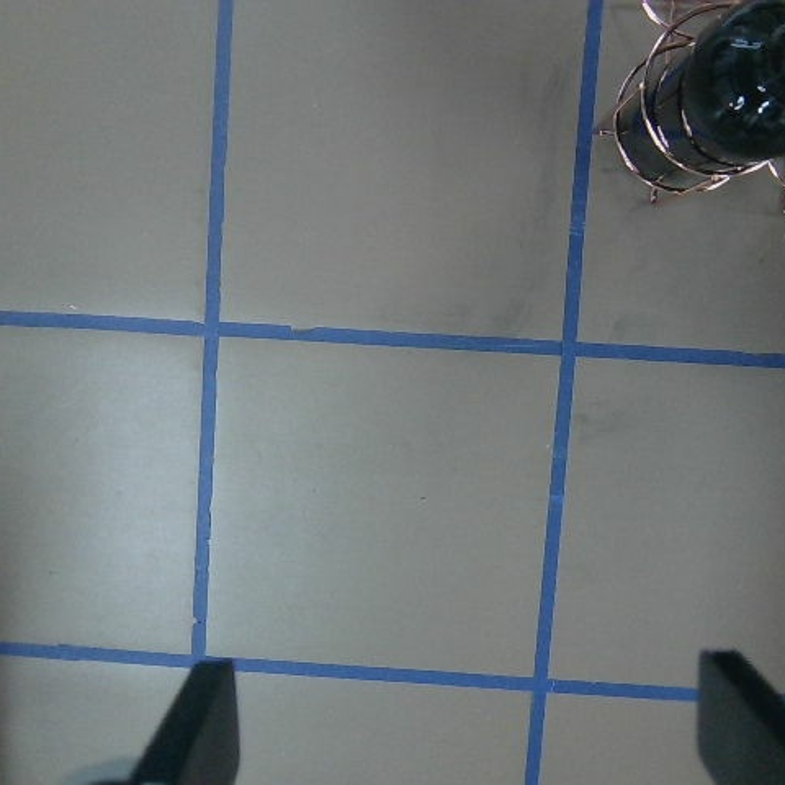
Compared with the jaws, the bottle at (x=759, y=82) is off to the right.
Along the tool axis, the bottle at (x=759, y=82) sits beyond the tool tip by 18.0 centimeters.
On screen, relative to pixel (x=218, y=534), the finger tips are lower.
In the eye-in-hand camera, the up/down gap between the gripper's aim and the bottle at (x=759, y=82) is 17.6 centimeters up.
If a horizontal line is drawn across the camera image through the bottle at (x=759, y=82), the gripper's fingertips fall below it.
